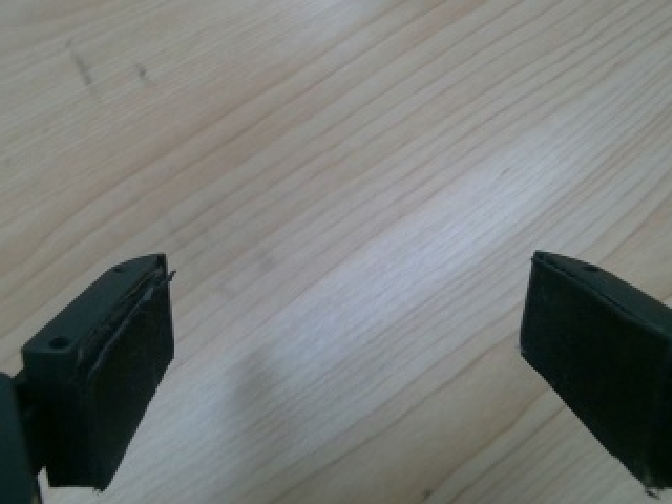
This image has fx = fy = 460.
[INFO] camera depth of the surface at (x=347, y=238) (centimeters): 15.3
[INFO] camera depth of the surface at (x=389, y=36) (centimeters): 18.5
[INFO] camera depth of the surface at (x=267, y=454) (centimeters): 12.9
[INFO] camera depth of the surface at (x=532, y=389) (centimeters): 13.4
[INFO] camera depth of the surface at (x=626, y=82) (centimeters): 17.2
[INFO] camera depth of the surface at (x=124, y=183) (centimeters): 16.3
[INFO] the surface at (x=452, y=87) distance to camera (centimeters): 17.4
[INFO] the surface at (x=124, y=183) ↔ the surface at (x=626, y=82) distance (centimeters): 18.6
